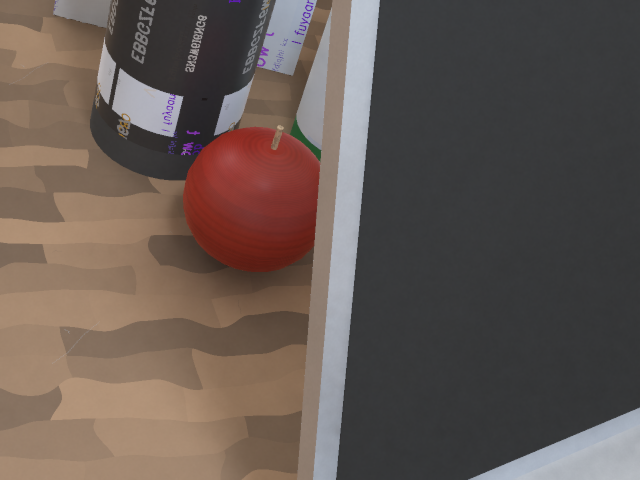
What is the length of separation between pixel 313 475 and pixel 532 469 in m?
0.107

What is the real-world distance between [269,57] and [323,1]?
0.089 meters

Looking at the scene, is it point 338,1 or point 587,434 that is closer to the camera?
point 338,1

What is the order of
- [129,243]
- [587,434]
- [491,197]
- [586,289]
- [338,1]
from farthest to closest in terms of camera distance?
[129,243]
[587,434]
[586,289]
[491,197]
[338,1]

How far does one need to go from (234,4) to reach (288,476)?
180 millimetres

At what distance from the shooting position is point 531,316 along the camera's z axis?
0.371 metres

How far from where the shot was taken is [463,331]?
353 millimetres

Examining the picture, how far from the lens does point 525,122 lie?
0.332 m

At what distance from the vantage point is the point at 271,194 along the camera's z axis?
0.423m

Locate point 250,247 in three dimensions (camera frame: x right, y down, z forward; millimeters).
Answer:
(-27, 3, 429)

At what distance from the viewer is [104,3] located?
547 millimetres

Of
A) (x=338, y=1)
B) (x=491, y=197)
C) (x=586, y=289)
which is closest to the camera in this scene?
(x=338, y=1)

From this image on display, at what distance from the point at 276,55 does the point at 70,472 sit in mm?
267

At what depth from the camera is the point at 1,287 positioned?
417 millimetres

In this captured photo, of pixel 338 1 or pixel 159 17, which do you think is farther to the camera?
pixel 159 17

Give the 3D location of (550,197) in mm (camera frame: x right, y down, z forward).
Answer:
(73, -13, 353)

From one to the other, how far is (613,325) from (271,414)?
5.05 inches

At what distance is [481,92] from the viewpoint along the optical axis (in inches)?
12.46

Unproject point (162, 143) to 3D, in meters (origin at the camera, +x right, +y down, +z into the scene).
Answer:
(-0.067, -0.041, 0.473)

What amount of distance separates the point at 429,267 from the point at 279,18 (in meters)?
0.253

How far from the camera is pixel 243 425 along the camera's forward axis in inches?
15.82

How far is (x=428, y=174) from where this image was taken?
316mm
